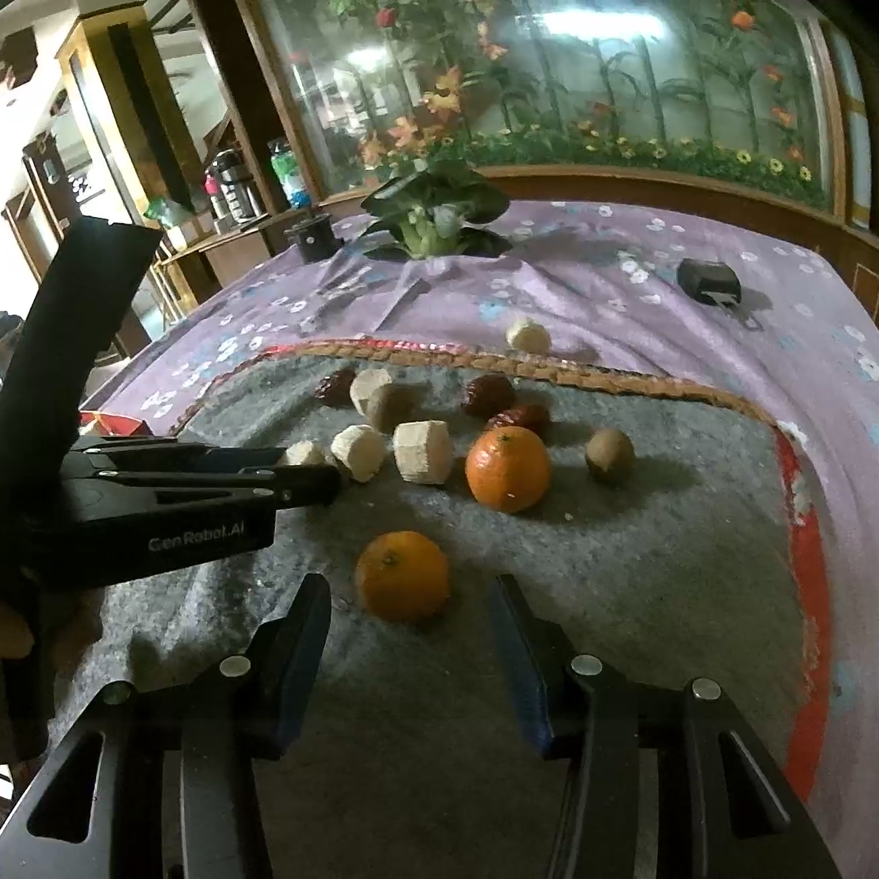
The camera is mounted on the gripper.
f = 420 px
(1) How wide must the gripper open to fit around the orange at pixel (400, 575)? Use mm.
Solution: About 32 mm, judging by the image.
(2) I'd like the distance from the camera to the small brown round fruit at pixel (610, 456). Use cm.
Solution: That's 15.3 cm.
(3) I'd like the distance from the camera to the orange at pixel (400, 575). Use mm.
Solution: It's about 136 mm away.
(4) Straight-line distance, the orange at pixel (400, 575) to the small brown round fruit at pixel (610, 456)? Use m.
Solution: I'd say 0.096 m.
